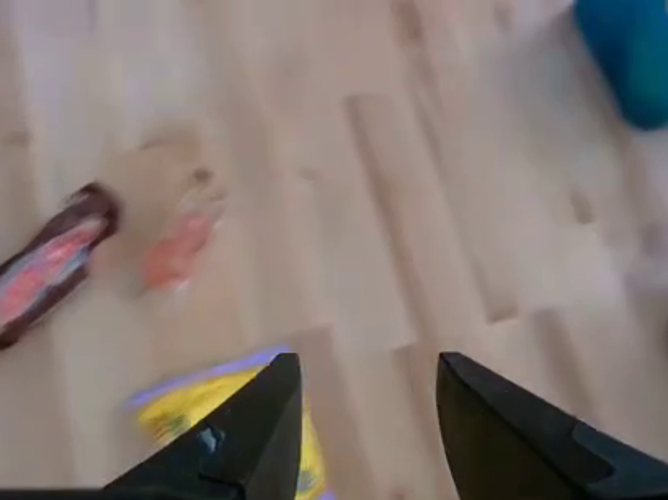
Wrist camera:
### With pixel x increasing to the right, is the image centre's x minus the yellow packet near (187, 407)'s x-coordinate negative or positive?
Positive.

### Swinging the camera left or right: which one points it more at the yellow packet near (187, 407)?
Left.

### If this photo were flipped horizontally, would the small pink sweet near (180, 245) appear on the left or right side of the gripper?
Right.

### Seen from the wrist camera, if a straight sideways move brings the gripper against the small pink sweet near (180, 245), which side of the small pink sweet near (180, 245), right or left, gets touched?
Right.

